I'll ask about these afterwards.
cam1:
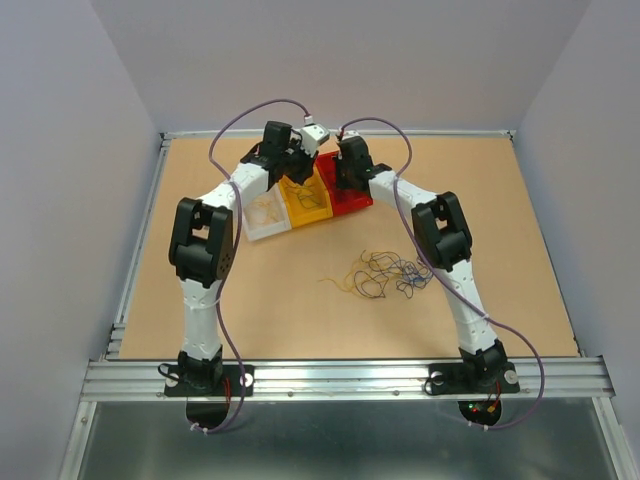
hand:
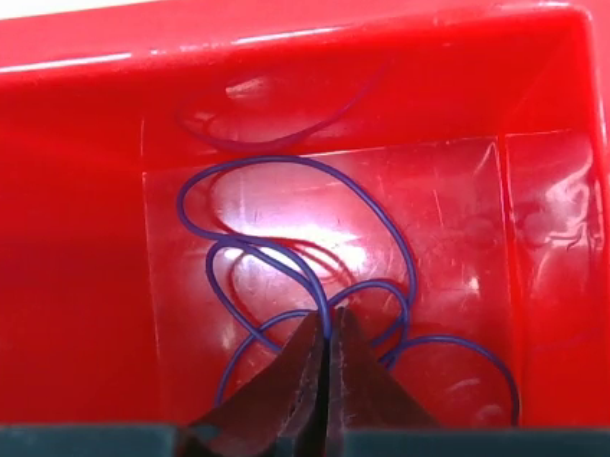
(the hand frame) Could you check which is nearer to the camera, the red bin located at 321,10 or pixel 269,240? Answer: The red bin located at 321,10.
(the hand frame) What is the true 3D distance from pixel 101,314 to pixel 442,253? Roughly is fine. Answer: 9 cm.
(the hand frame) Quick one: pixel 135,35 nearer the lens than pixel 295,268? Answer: Yep.
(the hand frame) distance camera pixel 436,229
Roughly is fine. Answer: 15 cm.
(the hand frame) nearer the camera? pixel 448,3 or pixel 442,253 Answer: Pixel 448,3.
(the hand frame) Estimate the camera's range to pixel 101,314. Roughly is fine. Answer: 14 cm.
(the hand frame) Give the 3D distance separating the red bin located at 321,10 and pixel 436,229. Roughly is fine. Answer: 8 cm.
